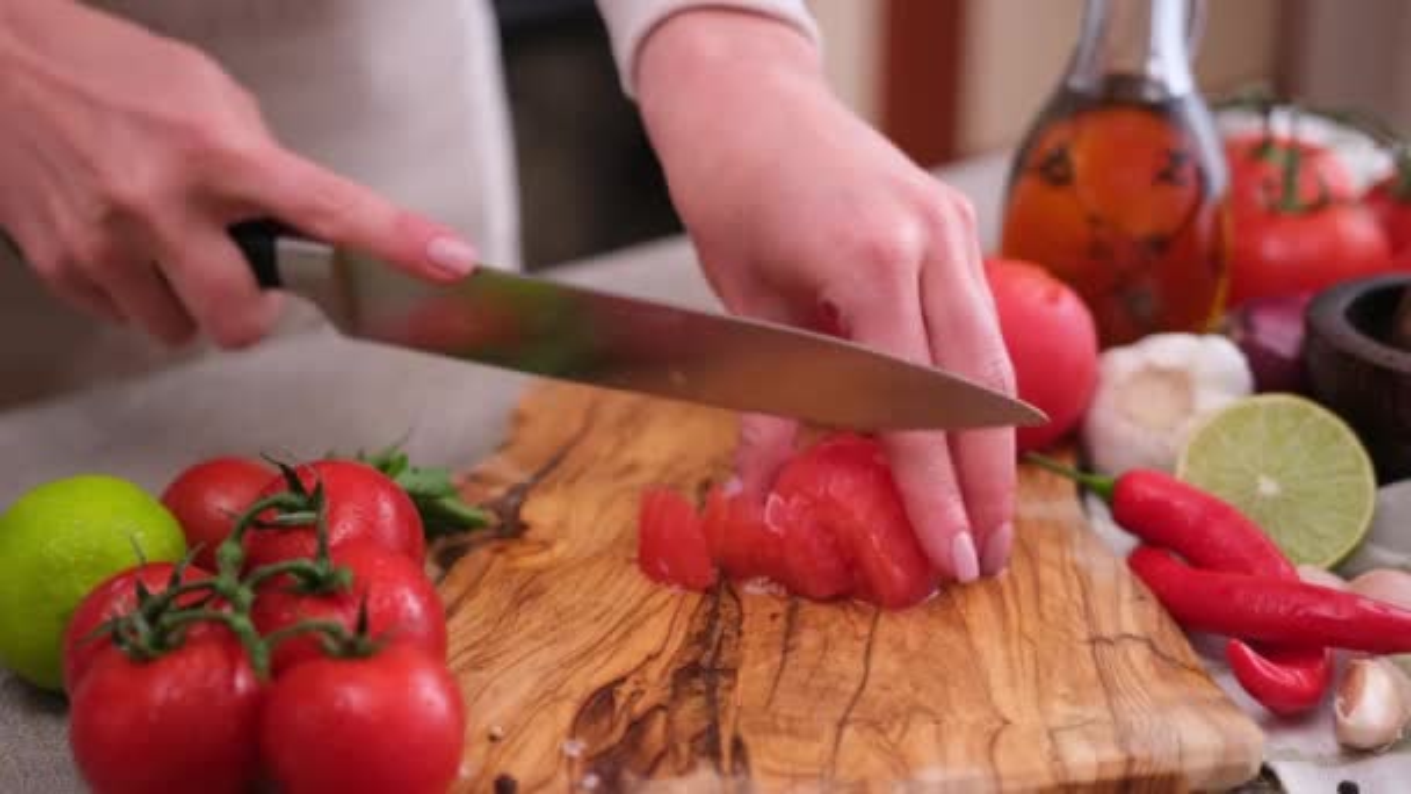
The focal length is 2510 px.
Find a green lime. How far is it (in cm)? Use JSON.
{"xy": [1286, 474], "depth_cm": 72.5}
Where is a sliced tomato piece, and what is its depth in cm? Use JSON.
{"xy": [859, 516], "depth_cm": 67.4}
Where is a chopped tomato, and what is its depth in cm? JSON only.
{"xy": [797, 530], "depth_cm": 67.9}
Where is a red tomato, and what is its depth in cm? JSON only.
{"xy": [1045, 347], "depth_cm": 75.2}
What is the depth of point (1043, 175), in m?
0.822
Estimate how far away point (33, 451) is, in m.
0.813
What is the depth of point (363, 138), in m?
0.920
